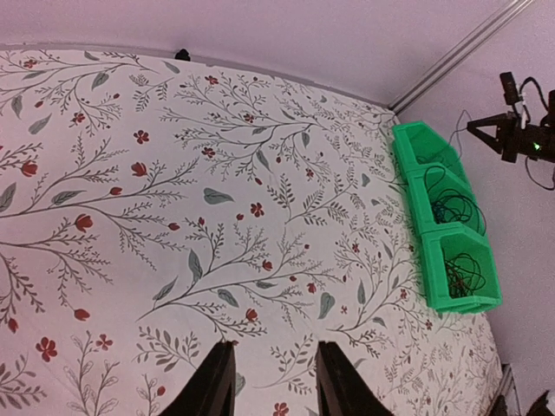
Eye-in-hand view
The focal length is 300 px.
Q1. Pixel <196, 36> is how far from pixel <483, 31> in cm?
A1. 62.5 centimeters

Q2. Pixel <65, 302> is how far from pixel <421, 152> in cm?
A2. 66.6 centimeters

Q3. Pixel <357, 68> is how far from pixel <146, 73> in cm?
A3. 42.0 centimeters

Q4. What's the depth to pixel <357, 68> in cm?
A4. 54.8 centimeters

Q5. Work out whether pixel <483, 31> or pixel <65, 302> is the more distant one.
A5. Pixel <483, 31>

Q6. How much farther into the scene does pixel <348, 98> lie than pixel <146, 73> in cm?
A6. 24.7 centimeters

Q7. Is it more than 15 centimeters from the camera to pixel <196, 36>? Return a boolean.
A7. True

